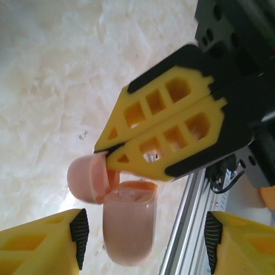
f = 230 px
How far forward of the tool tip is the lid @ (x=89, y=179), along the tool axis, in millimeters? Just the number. 6
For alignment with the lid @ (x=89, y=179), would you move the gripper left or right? left
